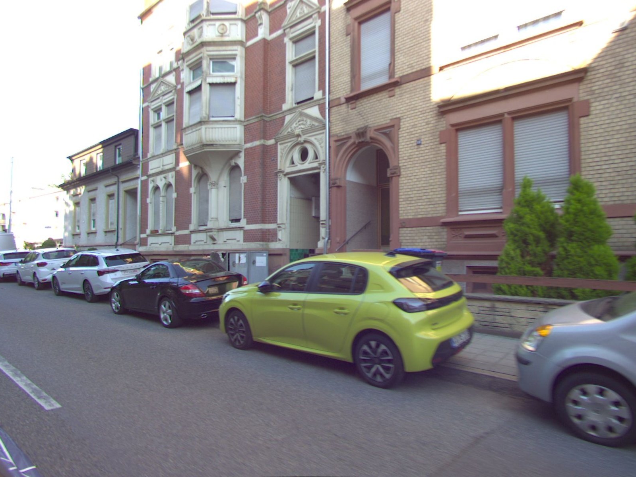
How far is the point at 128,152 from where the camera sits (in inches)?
875

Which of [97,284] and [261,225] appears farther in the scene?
[261,225]

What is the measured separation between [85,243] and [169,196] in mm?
10308

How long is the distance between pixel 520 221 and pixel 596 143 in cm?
221

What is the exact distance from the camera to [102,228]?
23522 millimetres

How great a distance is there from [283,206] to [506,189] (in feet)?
23.2

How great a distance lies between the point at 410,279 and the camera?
14.7ft

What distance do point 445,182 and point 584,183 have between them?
10.7 ft

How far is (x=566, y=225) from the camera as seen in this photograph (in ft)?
23.1

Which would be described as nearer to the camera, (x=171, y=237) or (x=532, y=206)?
(x=532, y=206)

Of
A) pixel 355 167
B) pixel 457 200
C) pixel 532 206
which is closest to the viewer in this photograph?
pixel 532 206

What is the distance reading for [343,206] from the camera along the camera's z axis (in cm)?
1198

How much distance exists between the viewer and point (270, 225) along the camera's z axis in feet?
45.3

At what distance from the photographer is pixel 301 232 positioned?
14091mm

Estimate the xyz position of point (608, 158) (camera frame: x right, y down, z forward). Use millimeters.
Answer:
(5545, -1476, 7685)

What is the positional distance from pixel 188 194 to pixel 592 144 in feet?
46.7

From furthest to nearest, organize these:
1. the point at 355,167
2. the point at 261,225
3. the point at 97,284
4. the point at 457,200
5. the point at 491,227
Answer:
the point at 261,225 → the point at 355,167 → the point at 97,284 → the point at 457,200 → the point at 491,227

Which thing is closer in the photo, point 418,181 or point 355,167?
point 418,181

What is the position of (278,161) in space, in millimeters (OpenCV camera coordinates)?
(-1356, -2558, 13618)

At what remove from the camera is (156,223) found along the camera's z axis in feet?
64.4

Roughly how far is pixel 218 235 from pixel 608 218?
40.5ft

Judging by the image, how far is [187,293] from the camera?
7449 mm

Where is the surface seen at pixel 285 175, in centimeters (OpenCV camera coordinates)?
(-112, -208, 1354)
